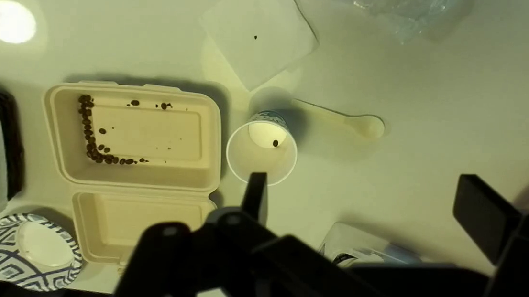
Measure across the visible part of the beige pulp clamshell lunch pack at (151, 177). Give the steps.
Actual span ≈ 23.0 cm
Edge pixels: (64, 177), (220, 177)
Apparent span = 220 − 64 = 156 px
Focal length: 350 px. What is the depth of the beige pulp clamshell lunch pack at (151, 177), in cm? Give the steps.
Depth = focal length × actual span / apparent span = 350 × 23.0 / 156 = 51.6 cm
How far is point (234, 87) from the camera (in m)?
0.517
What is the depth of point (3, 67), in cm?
51.0
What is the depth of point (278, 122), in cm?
45.7
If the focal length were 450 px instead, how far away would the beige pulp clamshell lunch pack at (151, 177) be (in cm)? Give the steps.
Depth = focal length × actual span / apparent span = 450 × 23.0 / 156 = 66.3 cm
